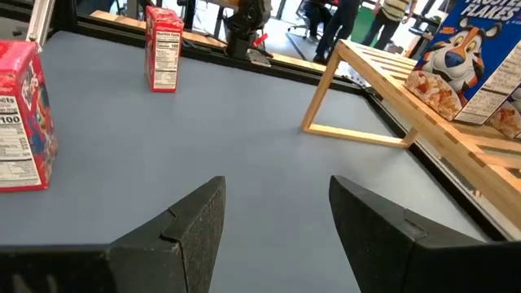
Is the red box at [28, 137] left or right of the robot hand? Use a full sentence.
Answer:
The lateral correction needed for the red box at [28, 137] is to the left.
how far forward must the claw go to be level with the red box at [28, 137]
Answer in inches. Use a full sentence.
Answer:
In the gripper's forward direction, the gap from the tips to the red box at [28, 137] measures 4.3 inches.
